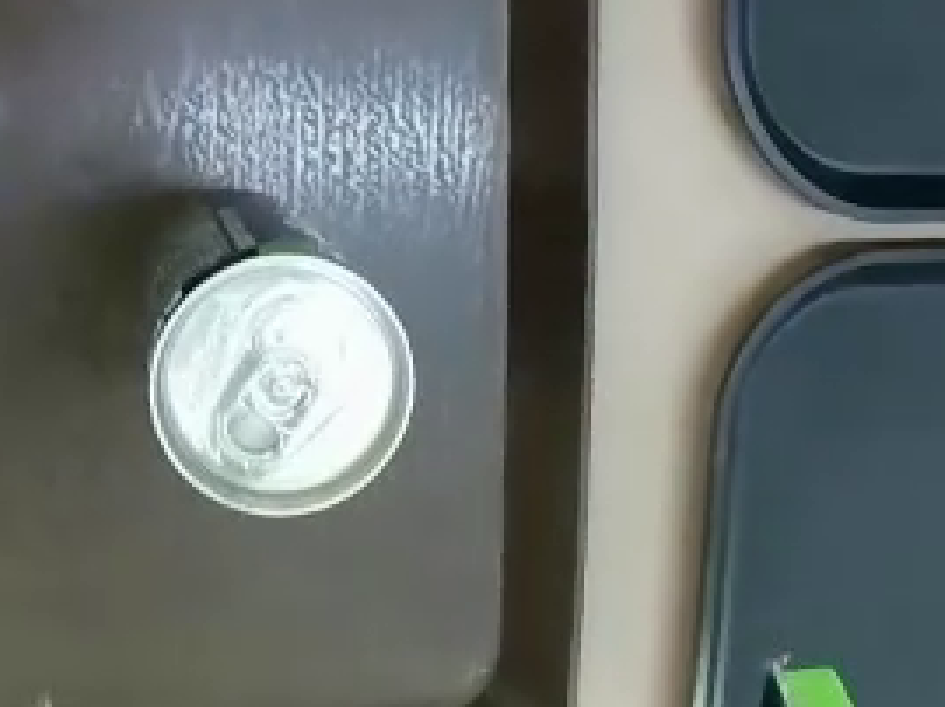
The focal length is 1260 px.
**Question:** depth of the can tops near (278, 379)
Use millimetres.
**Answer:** 241 mm.

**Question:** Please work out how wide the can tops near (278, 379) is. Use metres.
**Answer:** 0.052 m.

